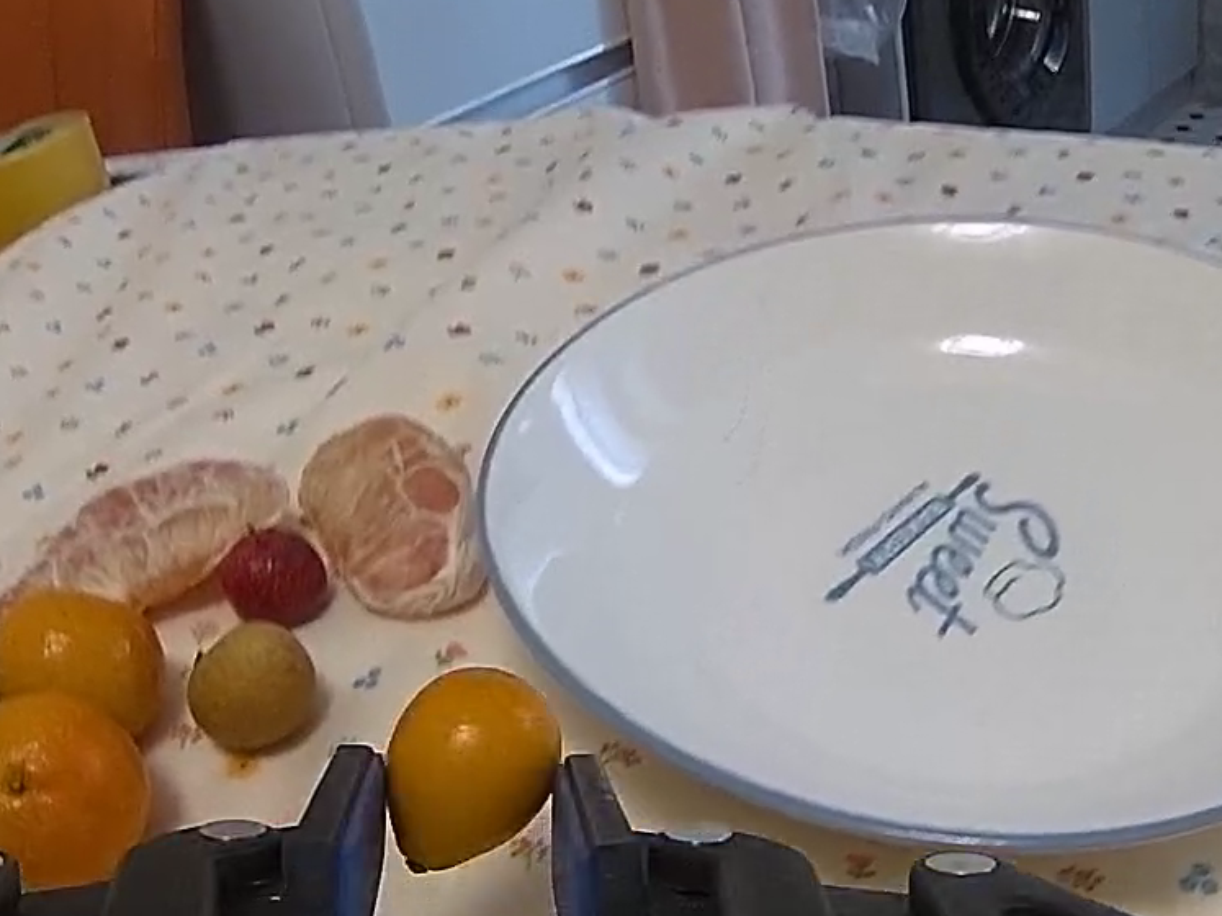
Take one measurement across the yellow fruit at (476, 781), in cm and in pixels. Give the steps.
Actual size ≈ 2.2 cm
Edges: (427, 683), (506, 841)
Size in pixels = √((506 - 427)² + (841 - 683)²) = 177 px
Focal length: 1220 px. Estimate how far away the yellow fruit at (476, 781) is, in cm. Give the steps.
Distance from the camera = focal length · actual size / size in pixels = 1220 · 2.2 / 177 = 15.2 cm
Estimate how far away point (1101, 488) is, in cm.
25.8
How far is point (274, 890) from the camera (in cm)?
9.8
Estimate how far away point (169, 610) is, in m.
0.301
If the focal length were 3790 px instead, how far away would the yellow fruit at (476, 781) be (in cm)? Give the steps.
Distance from the camera = focal length · actual size / size in pixels = 3790 · 2.2 / 177 = 47.1 cm
